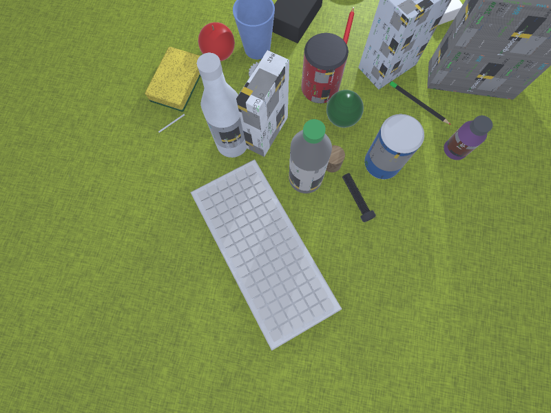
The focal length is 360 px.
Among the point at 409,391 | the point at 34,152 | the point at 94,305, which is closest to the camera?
the point at 409,391

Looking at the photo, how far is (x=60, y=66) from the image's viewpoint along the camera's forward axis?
2.419ft

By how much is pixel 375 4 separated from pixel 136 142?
570 millimetres

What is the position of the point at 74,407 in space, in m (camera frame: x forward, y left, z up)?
(0.565, 0.314, -0.313)

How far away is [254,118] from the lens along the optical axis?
0.55 meters

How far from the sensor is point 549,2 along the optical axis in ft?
1.65

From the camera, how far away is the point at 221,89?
0.50 metres

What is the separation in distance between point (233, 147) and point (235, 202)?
0.10m

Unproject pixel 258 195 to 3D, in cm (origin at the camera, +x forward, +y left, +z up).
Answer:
(64.0, 3.0, 1.9)

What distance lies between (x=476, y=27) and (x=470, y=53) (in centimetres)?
5.8

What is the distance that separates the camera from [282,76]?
543 mm

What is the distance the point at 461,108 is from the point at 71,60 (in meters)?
0.78

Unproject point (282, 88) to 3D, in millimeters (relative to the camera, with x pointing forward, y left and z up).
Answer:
(570, -10, 186)

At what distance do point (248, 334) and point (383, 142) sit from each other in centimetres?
37.2

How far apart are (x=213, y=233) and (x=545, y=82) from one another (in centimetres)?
70.0

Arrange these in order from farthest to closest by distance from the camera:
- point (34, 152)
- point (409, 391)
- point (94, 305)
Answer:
point (34, 152), point (94, 305), point (409, 391)

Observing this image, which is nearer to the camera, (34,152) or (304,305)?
(304,305)

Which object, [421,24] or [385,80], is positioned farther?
[385,80]

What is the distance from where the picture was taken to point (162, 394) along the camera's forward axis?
568 millimetres

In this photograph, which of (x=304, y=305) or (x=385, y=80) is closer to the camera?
(x=304, y=305)

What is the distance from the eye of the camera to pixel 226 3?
77.4 centimetres

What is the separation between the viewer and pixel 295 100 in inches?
27.82

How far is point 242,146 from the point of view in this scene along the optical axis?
0.65m
